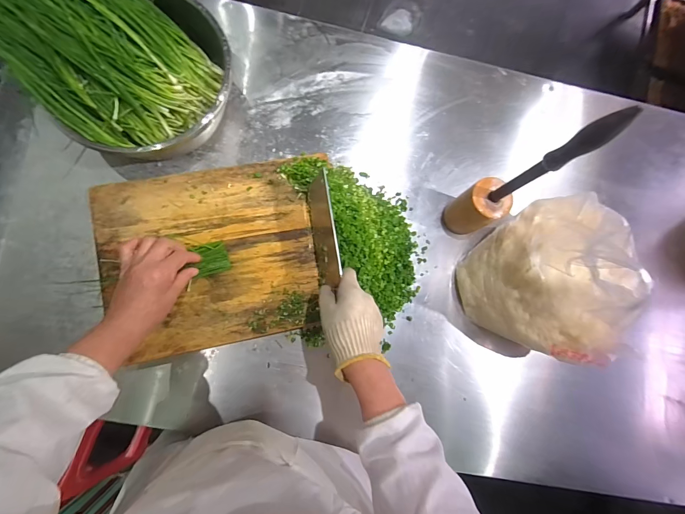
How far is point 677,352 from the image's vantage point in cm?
65.8

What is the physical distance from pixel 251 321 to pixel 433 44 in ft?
5.421

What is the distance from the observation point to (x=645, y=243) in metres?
0.734

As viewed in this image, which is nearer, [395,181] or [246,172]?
[246,172]

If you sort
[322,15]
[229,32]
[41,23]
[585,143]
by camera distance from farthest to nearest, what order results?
[322,15], [229,32], [41,23], [585,143]

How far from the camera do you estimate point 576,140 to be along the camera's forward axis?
368 mm

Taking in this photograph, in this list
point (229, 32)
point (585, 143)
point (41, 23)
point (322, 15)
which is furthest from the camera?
point (322, 15)

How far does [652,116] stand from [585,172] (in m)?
0.190

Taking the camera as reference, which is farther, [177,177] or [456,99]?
[456,99]

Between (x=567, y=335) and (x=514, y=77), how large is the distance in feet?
1.748

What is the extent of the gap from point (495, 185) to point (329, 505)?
0.489 metres

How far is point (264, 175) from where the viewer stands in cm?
58.9

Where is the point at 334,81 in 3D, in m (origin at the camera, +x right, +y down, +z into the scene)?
(-0.016, -0.349, 0.664)

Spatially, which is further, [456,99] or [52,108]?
[456,99]

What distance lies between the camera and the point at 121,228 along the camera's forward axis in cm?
55.2

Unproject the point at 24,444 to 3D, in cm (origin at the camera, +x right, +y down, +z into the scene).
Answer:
(-26.4, 15.6, 27.7)

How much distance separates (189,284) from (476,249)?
1.670ft

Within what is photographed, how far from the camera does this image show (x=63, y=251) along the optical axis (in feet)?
1.880

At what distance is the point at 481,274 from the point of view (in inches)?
22.78

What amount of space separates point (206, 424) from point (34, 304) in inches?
13.79

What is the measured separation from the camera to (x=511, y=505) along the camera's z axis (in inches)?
56.94

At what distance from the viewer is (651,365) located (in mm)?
737

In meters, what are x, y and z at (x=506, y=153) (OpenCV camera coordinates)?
(0.347, -0.218, 0.705)
